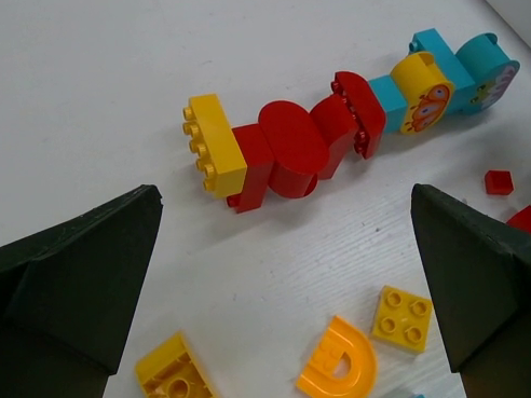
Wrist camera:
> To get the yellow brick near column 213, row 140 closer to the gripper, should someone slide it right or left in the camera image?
Right
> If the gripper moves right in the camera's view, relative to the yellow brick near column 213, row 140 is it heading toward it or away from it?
Away from it
